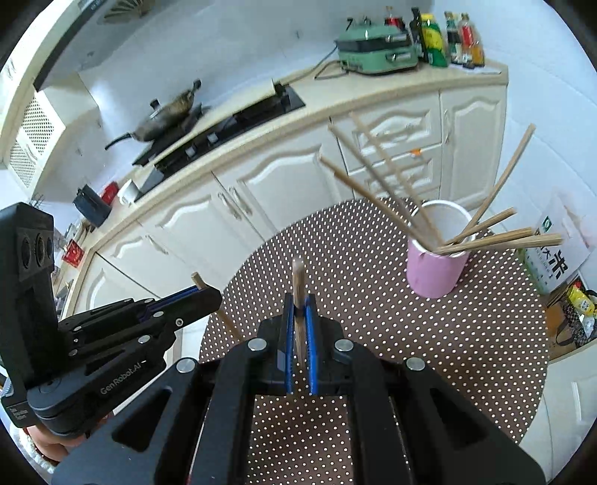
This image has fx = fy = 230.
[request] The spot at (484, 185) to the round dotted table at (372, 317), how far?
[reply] They're about 109.6 cm apart.
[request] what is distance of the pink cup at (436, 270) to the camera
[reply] The depth is 21.3 cm.
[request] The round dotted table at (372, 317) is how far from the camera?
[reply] Close to 28.7 cm.
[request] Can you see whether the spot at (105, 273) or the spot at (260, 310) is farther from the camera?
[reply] Probably the spot at (105, 273).
